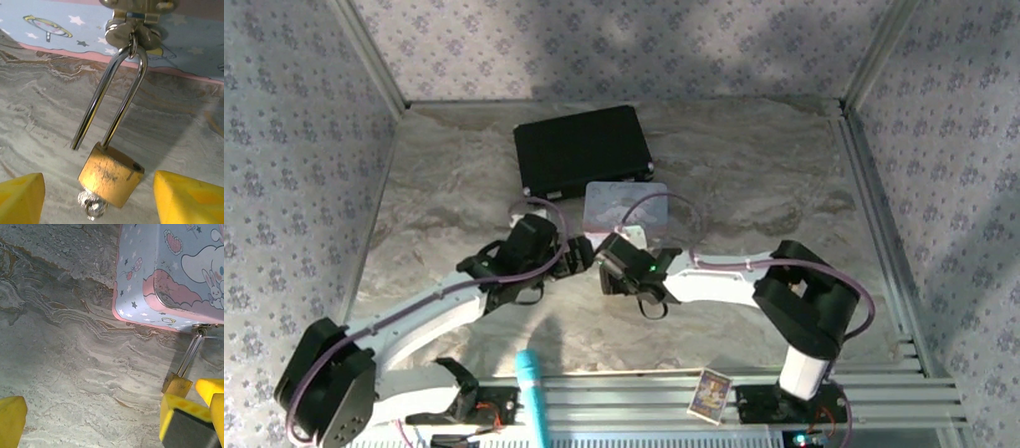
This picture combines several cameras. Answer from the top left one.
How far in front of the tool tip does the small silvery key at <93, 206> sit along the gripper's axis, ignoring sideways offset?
~0.7 centimeters
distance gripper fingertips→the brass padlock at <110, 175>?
~0.6 centimeters
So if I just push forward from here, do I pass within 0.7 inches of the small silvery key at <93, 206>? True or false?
false
